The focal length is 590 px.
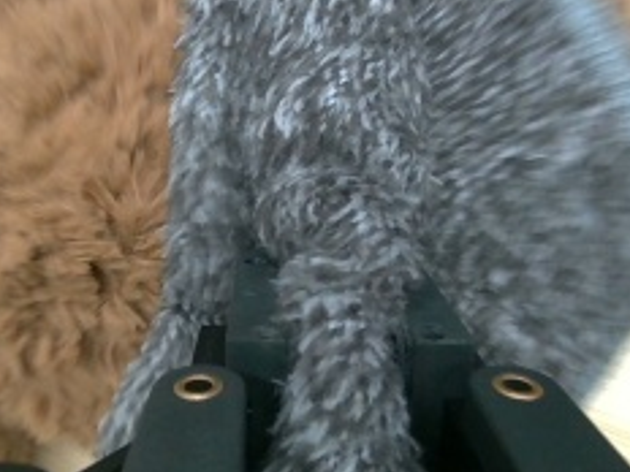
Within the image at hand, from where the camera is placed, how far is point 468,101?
12.4cm

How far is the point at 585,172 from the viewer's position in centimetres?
12.0

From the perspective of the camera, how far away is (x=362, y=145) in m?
0.095

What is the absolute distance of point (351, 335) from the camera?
0.257ft

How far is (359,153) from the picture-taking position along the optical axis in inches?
3.71

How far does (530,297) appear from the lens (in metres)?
0.116

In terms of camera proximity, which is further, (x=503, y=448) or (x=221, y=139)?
(x=221, y=139)

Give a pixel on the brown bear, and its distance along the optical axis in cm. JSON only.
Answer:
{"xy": [23, 202], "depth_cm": 15.1}

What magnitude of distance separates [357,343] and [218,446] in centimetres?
2.5

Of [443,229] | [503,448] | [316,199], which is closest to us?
[503,448]

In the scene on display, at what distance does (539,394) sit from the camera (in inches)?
2.84

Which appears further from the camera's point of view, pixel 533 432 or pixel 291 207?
pixel 291 207

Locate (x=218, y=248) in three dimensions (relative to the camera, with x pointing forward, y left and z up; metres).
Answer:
(0.104, 0.017, -0.002)

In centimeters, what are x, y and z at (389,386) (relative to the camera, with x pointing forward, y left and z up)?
(7.5, -0.9, -1.9)

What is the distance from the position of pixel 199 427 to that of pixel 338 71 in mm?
62

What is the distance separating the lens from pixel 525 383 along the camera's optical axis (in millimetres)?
74

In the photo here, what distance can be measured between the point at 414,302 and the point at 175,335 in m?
0.041

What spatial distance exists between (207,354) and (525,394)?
0.043 metres

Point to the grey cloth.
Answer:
(430, 134)
